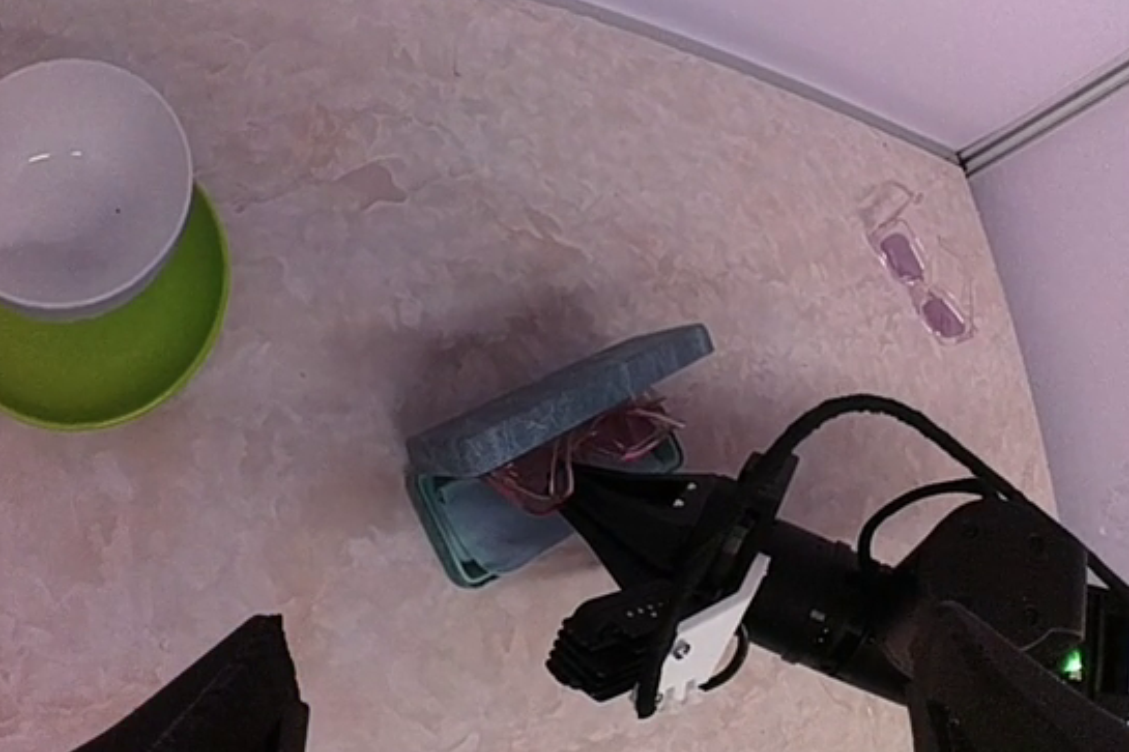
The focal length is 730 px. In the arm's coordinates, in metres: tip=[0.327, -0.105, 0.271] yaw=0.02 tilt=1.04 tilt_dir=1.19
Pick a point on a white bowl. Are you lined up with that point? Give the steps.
White bowl: pixel (65, 166)
Spot straight below the gripper: (291, 630)
Offset right in the picture ≈ -0.147 m
Offset up in the picture ≈ 0.187 m
Picture right, in the arm's axes = (cos(yaw), sin(yaw)) = (cos(0.02), sin(0.02)) = (1.000, 0.020)
Picture up, in the arm's axes = (-sin(yaw), cos(yaw)) = (-0.020, 1.000)
Move = offset right × picture right + offset up × picture up = -0.147 × (1.000, 0.020) + 0.187 × (-0.020, 1.000) = (-0.151, 0.184) m
New position = tip + move = (0.327, -0.105) + (-0.151, 0.184) = (0.176, 0.079) m
Length of the move = √((-0.151)² + 0.184²) = 0.238 m
Lined up (within 0.02 m)? 0.238 ≥ 0.02, so no
